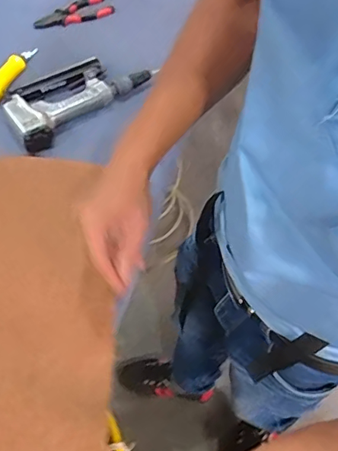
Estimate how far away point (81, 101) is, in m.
0.772
